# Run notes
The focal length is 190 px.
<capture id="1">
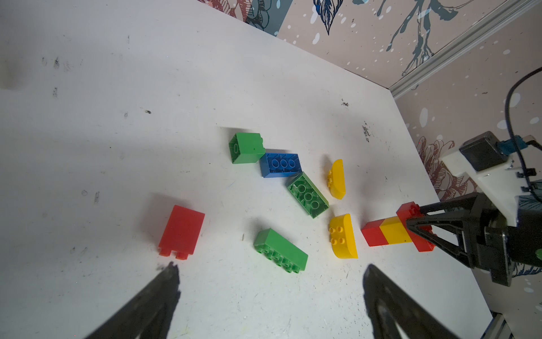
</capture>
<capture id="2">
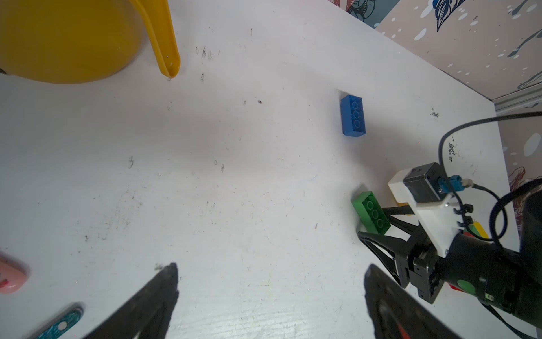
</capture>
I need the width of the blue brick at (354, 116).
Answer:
about 3.8 centimeters
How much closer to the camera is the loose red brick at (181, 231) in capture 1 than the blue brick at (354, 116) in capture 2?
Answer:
13.9 centimeters
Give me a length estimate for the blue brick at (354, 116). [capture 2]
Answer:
about 7.1 centimeters
